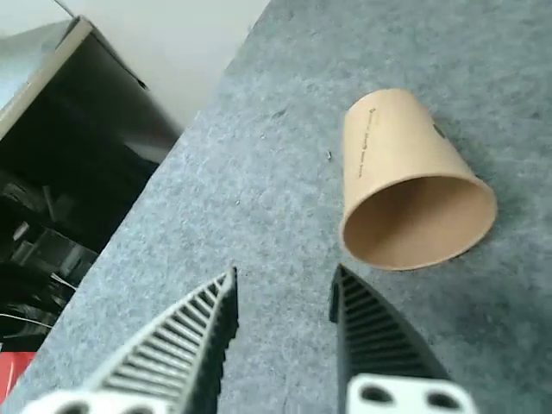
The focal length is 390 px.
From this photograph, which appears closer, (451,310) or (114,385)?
(114,385)

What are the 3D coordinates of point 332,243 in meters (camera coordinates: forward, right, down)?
(0.236, 0.039, 0.024)

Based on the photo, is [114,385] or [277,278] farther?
[277,278]

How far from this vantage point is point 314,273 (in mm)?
232

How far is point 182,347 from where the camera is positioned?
90mm

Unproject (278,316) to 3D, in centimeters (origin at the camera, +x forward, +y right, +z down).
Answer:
(23.1, 0.6, 6.6)

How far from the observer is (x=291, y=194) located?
0.864 ft

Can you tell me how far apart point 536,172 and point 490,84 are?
64 mm

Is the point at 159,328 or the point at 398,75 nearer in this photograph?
the point at 159,328

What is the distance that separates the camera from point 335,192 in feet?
0.822

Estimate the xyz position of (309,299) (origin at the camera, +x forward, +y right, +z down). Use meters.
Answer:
(0.227, 0.024, 0.055)

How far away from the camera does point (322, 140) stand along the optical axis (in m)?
0.273

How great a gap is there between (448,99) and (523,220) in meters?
0.088

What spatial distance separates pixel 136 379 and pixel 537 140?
0.758 ft

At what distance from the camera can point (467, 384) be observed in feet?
0.598

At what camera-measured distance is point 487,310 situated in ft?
0.626

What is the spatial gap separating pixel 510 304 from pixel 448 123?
4.32 inches

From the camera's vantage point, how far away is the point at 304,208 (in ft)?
0.837

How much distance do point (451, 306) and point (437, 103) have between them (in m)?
0.126

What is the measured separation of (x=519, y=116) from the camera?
8.82 inches

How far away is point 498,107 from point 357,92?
8.8 centimetres
